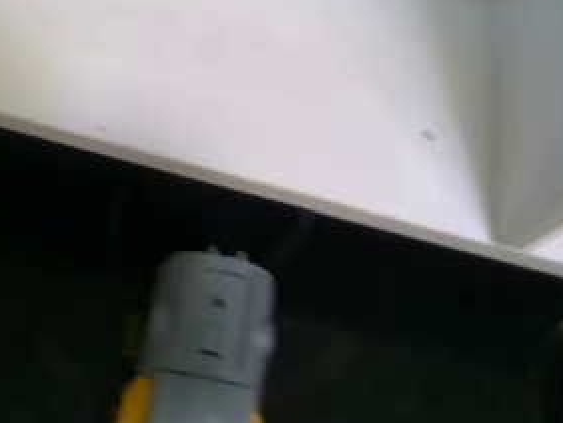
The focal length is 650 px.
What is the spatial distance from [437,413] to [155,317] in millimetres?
160

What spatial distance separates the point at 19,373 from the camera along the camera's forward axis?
292 millimetres

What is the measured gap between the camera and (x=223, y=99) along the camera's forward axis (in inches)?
10.80

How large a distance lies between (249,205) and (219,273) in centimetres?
9.8

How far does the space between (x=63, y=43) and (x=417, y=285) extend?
22.4 cm

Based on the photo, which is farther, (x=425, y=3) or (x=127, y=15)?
(x=425, y=3)

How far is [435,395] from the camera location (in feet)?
1.132

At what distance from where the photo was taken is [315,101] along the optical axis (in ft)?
0.940

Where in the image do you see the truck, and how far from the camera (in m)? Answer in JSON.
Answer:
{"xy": [199, 385], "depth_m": 0.247}

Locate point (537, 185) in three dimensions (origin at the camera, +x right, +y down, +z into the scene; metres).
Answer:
(0.096, -0.011, 0.262)

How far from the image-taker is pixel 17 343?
0.297 metres

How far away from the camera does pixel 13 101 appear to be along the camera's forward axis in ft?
0.810

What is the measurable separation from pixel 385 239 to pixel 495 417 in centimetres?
10.3

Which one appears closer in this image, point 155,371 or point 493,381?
point 155,371

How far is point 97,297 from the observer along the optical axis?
0.316 metres

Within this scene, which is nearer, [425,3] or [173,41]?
[173,41]

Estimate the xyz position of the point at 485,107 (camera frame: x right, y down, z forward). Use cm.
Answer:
(9.2, -4.8, 31.0)

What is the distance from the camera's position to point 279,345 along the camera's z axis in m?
0.333
